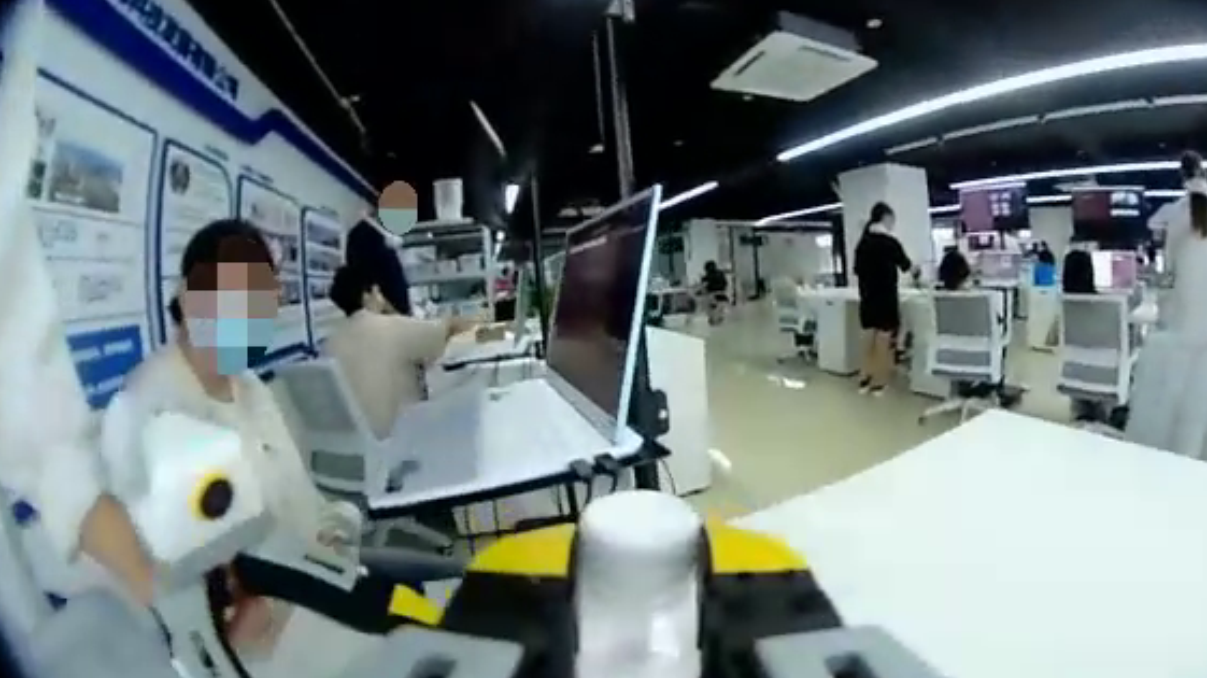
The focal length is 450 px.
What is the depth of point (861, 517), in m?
0.469
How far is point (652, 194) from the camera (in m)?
0.407
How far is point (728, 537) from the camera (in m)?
0.104
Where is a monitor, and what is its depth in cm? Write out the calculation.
Pixel: (605, 270)
Opposite edges: (583, 413), (613, 207)
Span in pixels = √((613 − 583)² + (413 − 207)²) = 208 px
True span ≈ 24.1 cm
Depth = focal length × true span ÷ span in pixels = 450 × 24.1 ÷ 208 = 52.1 cm
